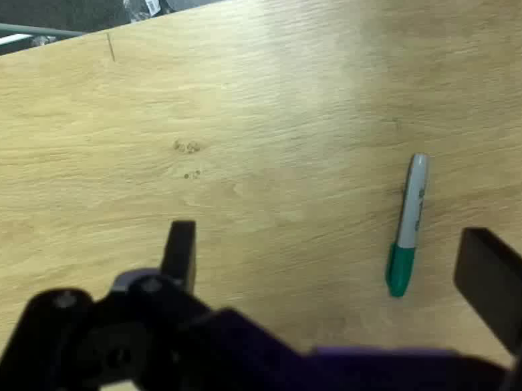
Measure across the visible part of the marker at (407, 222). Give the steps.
Physical span ≈ 13.7 cm
Opposite edges: (394, 296), (421, 153)
Span in pixels = √((421 − 394)² + (296 − 153)²) = 146 px
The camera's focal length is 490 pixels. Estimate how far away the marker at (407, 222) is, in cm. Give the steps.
Distance from the camera = focal length × physical span ÷ span in pixels = 490 × 13.7 ÷ 146 = 46.0 cm
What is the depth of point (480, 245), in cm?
14.5
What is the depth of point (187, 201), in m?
0.460
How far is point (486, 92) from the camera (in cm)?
41.8
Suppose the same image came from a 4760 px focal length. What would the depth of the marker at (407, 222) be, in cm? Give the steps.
Distance from the camera = focal length × physical span ÷ span in pixels = 4760 × 13.7 ÷ 146 = 446.7 cm
